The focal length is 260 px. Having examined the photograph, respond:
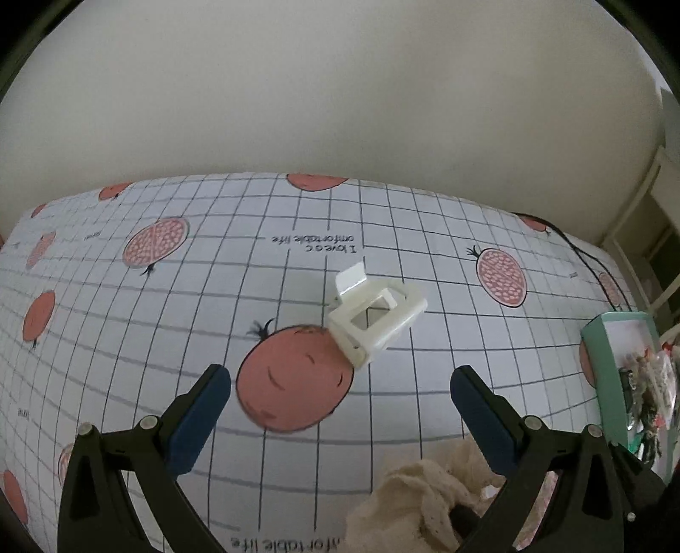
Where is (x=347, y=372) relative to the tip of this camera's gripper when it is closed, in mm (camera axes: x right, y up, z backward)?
(5, -14, -21)

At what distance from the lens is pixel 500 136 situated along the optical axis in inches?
10.34

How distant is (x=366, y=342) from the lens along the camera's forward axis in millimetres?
135

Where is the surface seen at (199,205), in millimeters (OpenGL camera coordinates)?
(-143, 87, -230)

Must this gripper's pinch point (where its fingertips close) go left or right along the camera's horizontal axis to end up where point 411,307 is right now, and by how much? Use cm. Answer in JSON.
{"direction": "right", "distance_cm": 4.2}

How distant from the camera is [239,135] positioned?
0.906 ft

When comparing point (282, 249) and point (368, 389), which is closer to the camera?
point (368, 389)

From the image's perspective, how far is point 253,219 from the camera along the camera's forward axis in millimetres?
222

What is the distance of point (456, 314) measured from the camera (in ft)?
0.600

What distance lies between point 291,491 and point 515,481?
0.113 meters

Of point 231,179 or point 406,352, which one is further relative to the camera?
point 231,179

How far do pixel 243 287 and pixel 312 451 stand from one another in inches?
4.73

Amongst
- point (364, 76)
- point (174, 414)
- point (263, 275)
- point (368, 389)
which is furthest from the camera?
point (364, 76)

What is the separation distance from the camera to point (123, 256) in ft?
0.611

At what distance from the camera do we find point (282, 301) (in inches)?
6.95

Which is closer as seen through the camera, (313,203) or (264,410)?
(264,410)

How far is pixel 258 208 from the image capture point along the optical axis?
232 millimetres

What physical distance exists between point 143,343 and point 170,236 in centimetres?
10.8

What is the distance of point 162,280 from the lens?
17.6cm

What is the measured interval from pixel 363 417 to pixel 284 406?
0.045 m

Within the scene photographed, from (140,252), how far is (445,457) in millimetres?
291

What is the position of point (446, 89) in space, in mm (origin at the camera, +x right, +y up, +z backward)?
(130, 242, -224)

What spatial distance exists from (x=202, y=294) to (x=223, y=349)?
0.158 ft

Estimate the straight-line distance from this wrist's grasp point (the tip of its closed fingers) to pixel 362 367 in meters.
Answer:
0.028

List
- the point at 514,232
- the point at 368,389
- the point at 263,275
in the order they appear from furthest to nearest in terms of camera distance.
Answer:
the point at 514,232, the point at 263,275, the point at 368,389

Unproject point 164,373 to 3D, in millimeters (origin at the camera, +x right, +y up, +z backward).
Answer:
(-113, -53, -136)

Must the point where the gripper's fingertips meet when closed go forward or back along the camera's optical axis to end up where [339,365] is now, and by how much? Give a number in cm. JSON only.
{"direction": "forward", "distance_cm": 2.4}
